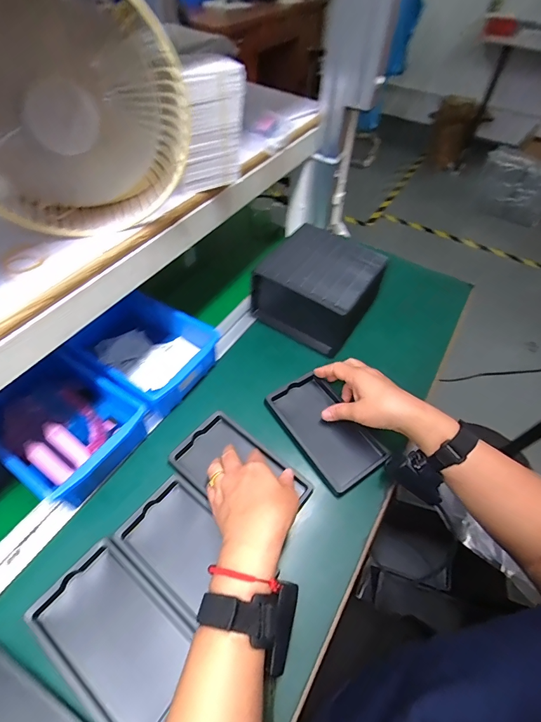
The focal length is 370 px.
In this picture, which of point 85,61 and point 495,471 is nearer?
point 85,61

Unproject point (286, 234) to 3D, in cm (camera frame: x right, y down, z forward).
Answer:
(3.3, -25.5, 73.8)

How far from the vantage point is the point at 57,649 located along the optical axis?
0.333 metres

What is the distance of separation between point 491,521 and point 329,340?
307 mm

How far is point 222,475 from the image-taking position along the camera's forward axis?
1.309 ft

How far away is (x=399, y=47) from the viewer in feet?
6.741

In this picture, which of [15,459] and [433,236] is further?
[433,236]

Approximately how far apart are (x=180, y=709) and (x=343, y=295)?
46.4cm

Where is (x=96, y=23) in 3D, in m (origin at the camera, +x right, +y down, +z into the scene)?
(-0.131, -0.253, 0.276)

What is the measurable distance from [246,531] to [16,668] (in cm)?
23.5

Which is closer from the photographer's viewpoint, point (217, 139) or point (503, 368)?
point (217, 139)

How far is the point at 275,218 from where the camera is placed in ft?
2.410

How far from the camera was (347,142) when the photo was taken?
61.1 cm

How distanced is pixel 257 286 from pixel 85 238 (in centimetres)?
27.4

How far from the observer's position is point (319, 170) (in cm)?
62.5

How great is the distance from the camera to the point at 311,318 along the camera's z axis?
1.836ft

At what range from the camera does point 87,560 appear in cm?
37.6

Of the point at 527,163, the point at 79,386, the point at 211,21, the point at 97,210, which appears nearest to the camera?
the point at 97,210

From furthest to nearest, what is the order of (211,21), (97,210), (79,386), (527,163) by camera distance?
1. (211,21)
2. (527,163)
3. (79,386)
4. (97,210)

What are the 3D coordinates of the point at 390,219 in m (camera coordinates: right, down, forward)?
(0.705, -0.833, 2.160)

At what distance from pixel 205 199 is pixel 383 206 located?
219.6 centimetres

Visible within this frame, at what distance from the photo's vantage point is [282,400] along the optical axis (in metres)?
0.513

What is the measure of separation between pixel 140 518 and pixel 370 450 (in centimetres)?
29.0
